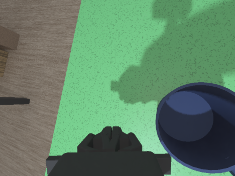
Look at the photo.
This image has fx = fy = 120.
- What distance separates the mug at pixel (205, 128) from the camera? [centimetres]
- Approx. 18.9 cm.
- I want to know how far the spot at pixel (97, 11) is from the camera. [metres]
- Approx. 0.285 m.
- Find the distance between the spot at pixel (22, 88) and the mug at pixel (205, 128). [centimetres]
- Approx. 207.0 cm.
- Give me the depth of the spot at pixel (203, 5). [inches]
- Approx. 8.4 in.
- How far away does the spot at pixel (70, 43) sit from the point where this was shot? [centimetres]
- Approx. 148.1 cm.
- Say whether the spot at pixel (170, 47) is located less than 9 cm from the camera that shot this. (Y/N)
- N.
